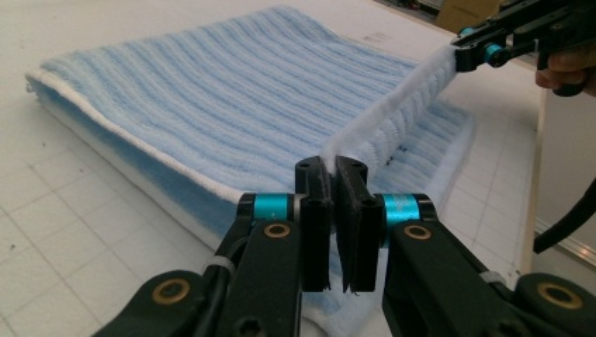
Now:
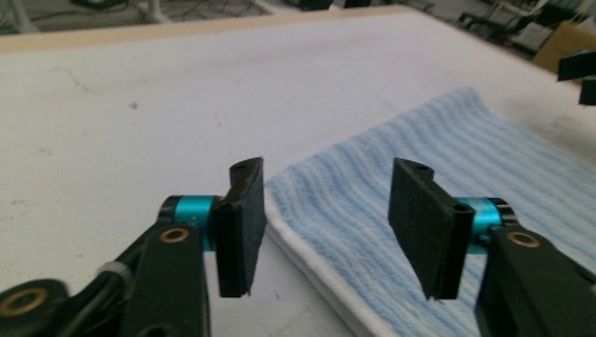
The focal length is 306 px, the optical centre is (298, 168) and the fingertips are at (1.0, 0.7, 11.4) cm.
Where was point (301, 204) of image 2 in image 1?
[106, 96]
